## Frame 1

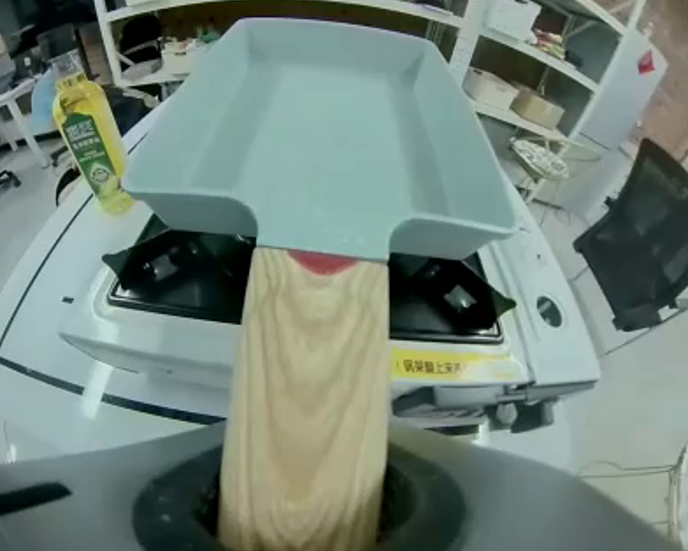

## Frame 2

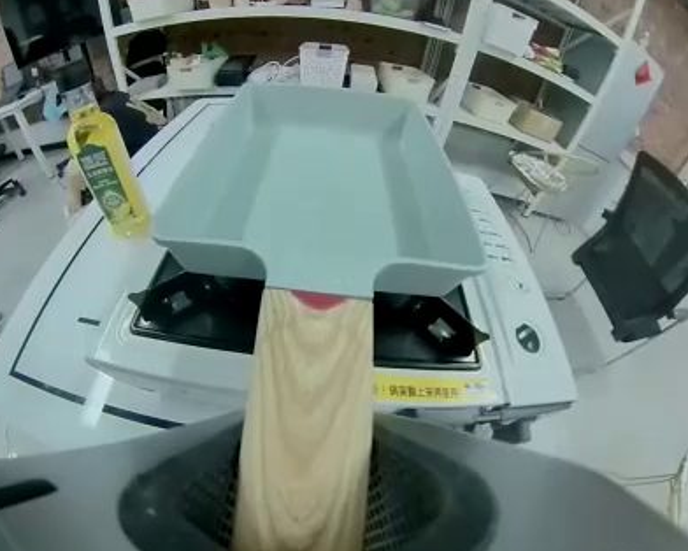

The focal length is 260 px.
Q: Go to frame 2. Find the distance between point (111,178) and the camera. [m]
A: 0.21 meters
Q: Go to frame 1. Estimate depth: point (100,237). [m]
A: 0.22 meters
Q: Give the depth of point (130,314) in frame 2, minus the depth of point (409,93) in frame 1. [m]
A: -0.03 meters
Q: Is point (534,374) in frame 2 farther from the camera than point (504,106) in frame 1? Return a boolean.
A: false
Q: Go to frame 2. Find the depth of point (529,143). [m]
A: 1.49 meters
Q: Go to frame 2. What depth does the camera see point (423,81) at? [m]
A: 1.31 meters
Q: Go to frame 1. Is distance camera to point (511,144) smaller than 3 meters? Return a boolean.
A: true
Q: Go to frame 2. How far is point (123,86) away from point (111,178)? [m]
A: 1.84 meters
